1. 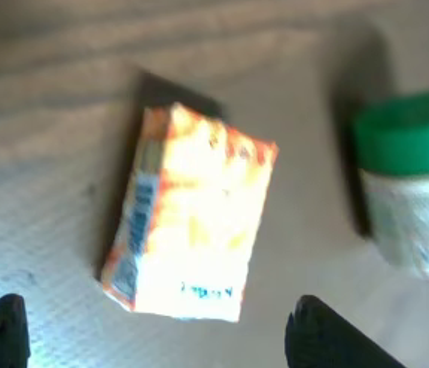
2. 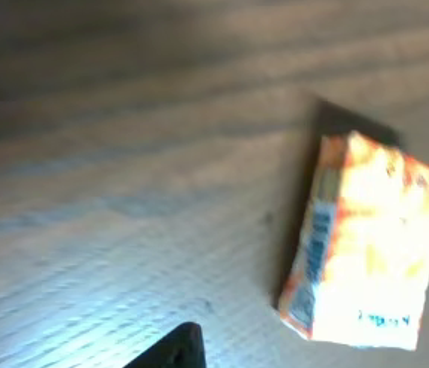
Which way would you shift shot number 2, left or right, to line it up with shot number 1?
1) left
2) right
1)
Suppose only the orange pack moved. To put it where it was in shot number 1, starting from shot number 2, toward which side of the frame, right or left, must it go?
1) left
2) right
1)
